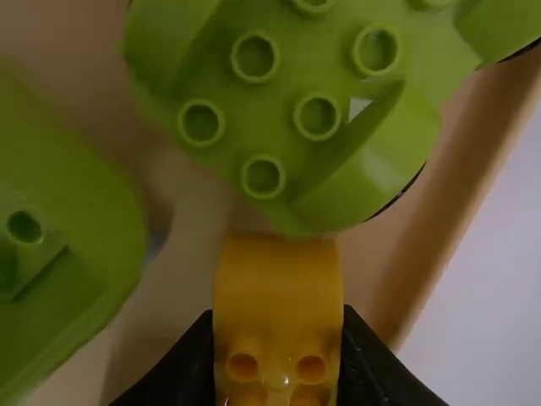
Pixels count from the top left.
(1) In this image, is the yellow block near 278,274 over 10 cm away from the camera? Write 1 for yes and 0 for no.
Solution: 0
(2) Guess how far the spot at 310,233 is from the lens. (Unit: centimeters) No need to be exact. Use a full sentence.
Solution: In camera coordinates, the spot at 310,233 has a depth of 7 cm.
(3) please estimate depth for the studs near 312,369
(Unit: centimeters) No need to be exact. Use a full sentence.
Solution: The range from the camera to the studs near 312,369 is 8 cm.
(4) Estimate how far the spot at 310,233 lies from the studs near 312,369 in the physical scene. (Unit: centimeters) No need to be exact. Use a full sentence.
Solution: Going straight from the studs near 312,369 to the spot at 310,233 covers 3 cm.
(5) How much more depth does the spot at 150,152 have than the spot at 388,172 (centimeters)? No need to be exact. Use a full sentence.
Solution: With the spot at 388,172 set to zero depth, the spot at 150,152 sits at 3 cm.
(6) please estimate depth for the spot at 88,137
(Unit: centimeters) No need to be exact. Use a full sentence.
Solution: Seen from the camera, the spot at 88,137 lies at a depth of 9 cm.
